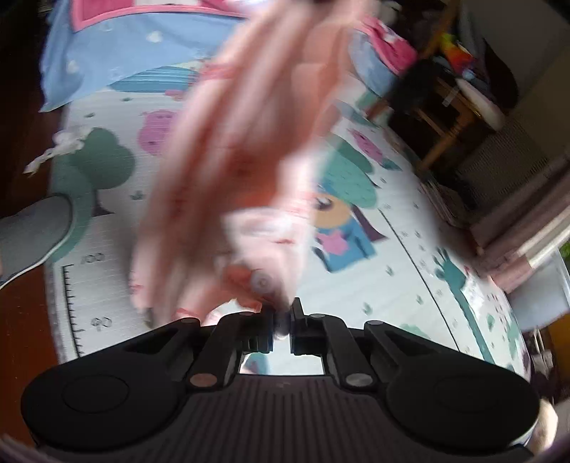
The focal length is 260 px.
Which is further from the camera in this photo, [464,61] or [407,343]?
[464,61]

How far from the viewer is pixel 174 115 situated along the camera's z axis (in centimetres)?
55.8

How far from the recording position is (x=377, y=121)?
119.2cm

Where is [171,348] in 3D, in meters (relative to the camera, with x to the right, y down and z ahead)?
(-0.031, 0.031, 0.067)

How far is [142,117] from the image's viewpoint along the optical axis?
51.1cm

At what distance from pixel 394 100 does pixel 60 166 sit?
1262 mm

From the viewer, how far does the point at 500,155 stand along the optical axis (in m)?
0.958

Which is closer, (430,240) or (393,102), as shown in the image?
(430,240)

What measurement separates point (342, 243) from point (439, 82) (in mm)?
903

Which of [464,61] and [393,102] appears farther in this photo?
[393,102]

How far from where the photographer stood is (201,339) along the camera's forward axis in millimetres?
80

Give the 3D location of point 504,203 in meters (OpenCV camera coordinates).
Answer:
(0.843, -0.140, 0.716)

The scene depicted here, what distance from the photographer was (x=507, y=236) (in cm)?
60.9

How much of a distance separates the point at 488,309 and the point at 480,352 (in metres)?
0.245

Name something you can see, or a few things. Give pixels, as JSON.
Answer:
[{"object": "soft pink printed cotton garment", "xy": [234, 150]}]

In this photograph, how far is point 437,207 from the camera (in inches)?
37.05

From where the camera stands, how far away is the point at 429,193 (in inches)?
38.35

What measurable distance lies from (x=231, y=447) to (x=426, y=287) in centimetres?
71.6
